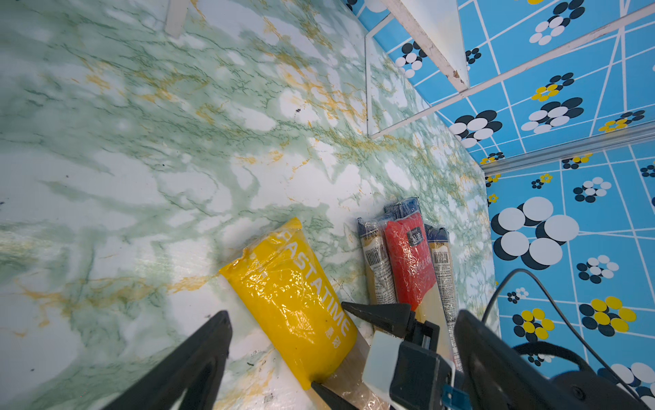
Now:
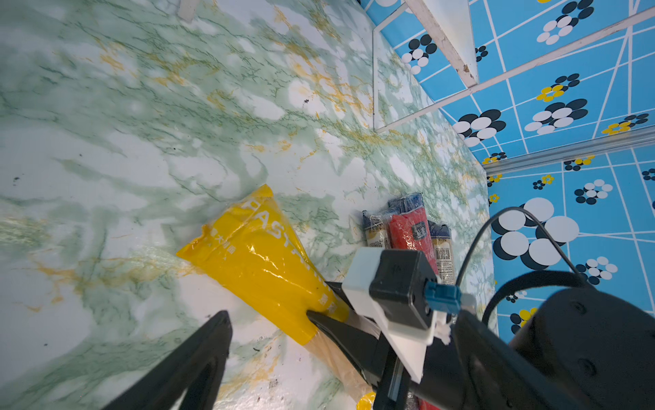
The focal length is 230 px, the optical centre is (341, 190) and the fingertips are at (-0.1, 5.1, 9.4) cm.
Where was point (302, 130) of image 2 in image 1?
[294, 139]
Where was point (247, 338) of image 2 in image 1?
[240, 353]
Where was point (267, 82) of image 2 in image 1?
[258, 94]
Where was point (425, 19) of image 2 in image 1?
[411, 28]
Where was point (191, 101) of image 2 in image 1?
[180, 116]
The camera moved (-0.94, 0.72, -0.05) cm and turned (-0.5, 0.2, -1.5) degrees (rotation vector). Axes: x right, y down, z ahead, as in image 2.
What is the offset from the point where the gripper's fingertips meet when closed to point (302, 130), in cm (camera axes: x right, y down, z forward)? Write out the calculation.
In image 1: (294, 139)
Lens distortion: small
With the camera's turn undone = (294, 139) rotated by (0.5, -0.2, 1.5) degrees = (294, 136)
Parallax in x = 294 - 302 = -8 px, too small to triangulate
Estimated depth: about 28.9 cm
Right of the camera: about -5.0 cm
Down from the camera: about -7.1 cm
From the fingertips = (right, down, depth) - fingertips = (-5.0, -7.1, 28.9) - (-0.1, 5.1, 9.4) = (-4.9, -12.2, 19.5) cm
Between the fingers? no
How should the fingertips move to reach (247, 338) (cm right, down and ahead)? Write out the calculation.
In image 1: (240, 353)
Lens distortion: small, but non-square pixels can throw off triangulation
Estimated depth: about 20.8 cm
Right of the camera: about -8.6 cm
Down from the camera: about 12.6 cm
From the fingertips = (right, down, depth) - fingertips = (-8.6, 12.6, 20.8) - (-0.1, 5.1, 9.4) = (-8.5, 7.5, 11.4) cm
Between the fingers? no
